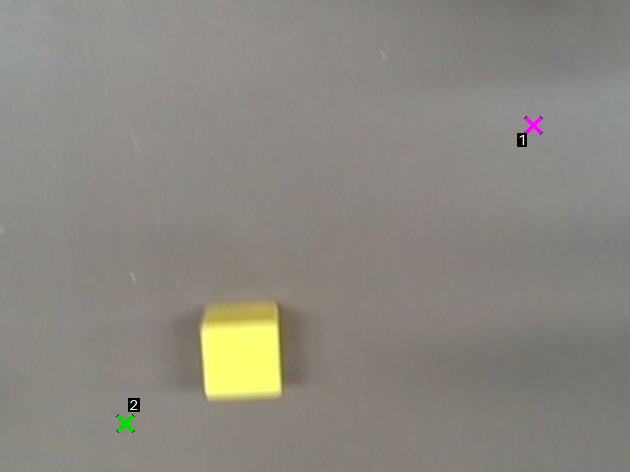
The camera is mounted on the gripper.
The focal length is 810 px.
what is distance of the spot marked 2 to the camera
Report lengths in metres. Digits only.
0.567
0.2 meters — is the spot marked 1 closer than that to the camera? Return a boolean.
false
